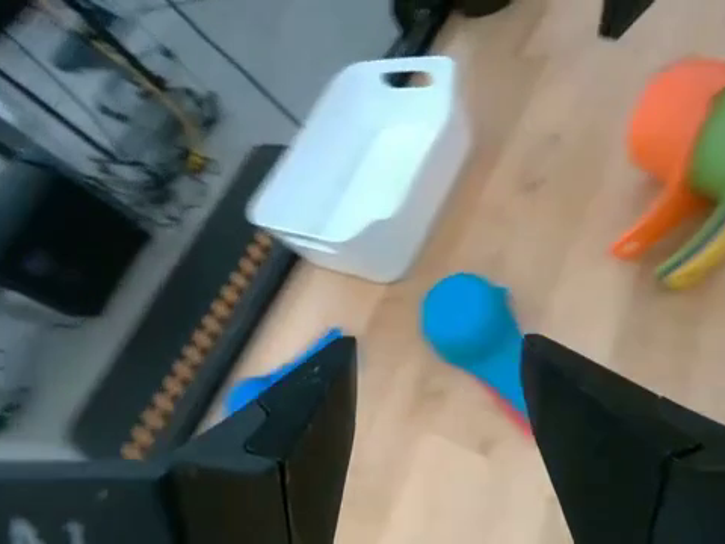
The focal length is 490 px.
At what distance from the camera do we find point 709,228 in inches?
11.00

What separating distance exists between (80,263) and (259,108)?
3.837 feet

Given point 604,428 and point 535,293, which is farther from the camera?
point 535,293

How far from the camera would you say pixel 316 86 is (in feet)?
8.12

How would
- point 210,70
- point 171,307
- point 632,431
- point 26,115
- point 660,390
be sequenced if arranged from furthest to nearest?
point 210,70 → point 26,115 → point 171,307 → point 660,390 → point 632,431

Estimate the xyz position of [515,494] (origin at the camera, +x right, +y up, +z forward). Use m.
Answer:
(0.093, -0.135, 0.288)

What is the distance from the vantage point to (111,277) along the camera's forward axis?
2.42m

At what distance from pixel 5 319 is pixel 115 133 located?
1.19 m

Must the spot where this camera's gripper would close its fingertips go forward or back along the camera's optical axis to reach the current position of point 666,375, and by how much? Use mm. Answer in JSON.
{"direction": "forward", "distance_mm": 171}

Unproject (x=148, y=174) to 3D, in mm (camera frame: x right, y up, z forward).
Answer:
(-1173, 537, 2775)

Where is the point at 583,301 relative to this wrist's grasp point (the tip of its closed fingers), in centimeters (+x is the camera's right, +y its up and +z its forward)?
(13.6, 0.0, 22.1)

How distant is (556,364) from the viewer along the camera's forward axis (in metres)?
0.08

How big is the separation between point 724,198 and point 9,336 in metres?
3.08

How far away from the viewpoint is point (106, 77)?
9.627 ft

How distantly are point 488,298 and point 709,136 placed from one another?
164 millimetres

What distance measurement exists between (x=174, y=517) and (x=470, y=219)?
0.40 metres

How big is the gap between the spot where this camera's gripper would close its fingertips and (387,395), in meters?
0.27

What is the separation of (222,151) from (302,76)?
1.897 ft

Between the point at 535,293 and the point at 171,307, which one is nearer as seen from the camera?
the point at 535,293

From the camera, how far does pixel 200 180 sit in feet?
8.43

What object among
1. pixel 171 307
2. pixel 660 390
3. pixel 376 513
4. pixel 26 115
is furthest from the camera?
pixel 26 115

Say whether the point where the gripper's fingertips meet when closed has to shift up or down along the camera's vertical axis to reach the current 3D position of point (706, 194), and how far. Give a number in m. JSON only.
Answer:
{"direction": "up", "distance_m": 0.070}

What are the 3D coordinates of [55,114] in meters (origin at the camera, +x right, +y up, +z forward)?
(-1.641, 0.846, 2.718)

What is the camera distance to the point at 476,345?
1.075 feet

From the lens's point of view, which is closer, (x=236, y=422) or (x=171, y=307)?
(x=236, y=422)

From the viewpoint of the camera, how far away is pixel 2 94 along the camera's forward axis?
251.5cm

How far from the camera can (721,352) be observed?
0.889 ft
